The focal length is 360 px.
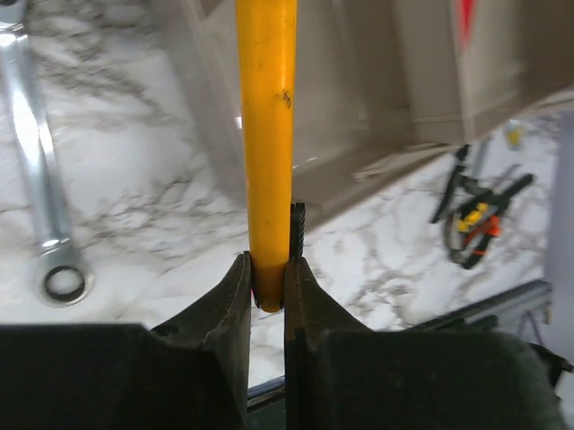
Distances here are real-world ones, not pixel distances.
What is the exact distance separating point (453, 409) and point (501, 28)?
0.34 meters

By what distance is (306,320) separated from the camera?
0.261ft

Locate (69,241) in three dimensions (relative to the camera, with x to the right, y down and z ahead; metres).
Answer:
(-0.163, 0.020, 0.265)

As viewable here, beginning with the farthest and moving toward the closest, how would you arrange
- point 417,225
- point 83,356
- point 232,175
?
point 417,225
point 232,175
point 83,356

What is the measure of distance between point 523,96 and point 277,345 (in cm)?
33.1

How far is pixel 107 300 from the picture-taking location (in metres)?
0.29

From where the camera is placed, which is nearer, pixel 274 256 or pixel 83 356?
pixel 83 356

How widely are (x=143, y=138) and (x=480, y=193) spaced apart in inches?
18.80

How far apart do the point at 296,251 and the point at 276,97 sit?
0.204 ft

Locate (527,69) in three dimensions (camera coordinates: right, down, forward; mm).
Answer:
(195, -118, 285)

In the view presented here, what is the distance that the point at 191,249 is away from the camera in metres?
0.32

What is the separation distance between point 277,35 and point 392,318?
45.9cm

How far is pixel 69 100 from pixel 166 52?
82 millimetres

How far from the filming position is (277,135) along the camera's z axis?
0.335ft

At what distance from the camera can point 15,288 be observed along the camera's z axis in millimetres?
254

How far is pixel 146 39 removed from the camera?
0.28 meters

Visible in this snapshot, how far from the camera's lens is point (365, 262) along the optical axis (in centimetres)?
43.9

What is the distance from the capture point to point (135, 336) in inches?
1.29

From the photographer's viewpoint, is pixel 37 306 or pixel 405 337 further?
pixel 37 306

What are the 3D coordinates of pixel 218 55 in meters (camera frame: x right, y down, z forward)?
(-0.059, -0.137, 0.306)

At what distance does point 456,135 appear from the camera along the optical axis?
253 millimetres

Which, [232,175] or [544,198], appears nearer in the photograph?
[232,175]

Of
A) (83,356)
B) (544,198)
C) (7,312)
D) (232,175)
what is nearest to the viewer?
(83,356)
